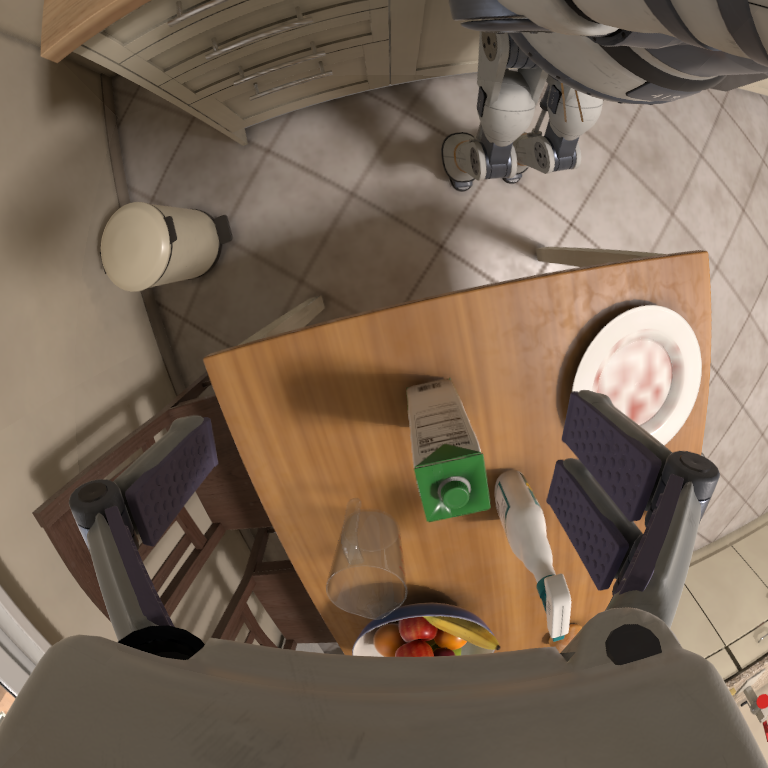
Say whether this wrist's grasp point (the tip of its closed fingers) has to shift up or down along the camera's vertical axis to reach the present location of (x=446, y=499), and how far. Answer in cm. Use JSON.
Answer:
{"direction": "down", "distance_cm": 8.6}

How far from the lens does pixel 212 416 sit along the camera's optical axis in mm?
928

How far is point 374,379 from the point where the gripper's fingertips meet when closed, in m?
0.437

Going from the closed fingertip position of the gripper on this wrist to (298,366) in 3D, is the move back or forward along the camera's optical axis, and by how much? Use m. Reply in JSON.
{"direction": "forward", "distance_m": 0.432}

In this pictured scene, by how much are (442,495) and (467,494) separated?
0.023 metres

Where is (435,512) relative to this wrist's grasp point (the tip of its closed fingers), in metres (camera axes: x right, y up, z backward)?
(0.050, -0.106, -0.247)

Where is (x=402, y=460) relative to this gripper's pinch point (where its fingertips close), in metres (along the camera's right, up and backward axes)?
(0.028, -0.098, -0.480)

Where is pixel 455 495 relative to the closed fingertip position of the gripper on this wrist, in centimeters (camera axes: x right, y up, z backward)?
(6.5, -8.2, -22.3)

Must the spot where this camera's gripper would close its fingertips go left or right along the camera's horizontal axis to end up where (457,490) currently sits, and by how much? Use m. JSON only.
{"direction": "right", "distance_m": 0.067}

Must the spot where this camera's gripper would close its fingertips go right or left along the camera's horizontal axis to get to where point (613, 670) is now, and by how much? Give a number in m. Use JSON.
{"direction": "right", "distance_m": 0.024}

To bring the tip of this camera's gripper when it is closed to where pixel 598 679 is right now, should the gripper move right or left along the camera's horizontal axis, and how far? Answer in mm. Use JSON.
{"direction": "right", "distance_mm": 22}

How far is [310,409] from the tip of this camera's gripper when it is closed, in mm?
468

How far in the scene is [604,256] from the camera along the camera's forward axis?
767 mm

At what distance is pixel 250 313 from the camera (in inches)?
51.03

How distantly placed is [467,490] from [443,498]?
2.4cm

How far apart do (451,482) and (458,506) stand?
25mm

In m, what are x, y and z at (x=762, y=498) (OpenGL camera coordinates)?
(2.376, -0.719, -1.581)

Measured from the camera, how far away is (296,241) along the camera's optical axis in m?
1.213

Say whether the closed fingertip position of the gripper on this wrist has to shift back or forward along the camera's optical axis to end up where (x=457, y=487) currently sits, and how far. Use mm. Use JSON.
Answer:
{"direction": "forward", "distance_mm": 220}

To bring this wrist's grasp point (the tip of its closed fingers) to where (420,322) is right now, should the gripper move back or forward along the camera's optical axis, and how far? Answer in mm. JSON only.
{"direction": "forward", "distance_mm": 407}
